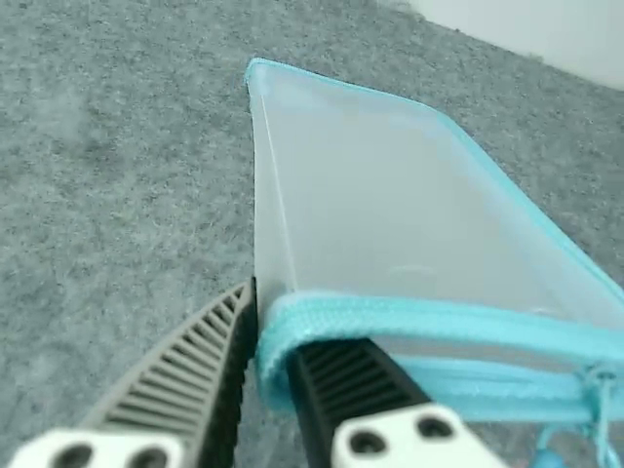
As for point (216, 54) and point (53, 348), the farther away is point (216, 54).
Comparing point (426, 88) with point (67, 387), the nearer to the camera is point (67, 387).
Out of point (187, 22) and point (70, 218), closest to the camera is point (70, 218).
From the lens, point (596, 233) is about 329 millimetres away.
Point (596, 233) and point (426, 88) sit about 165 millimetres from each other.
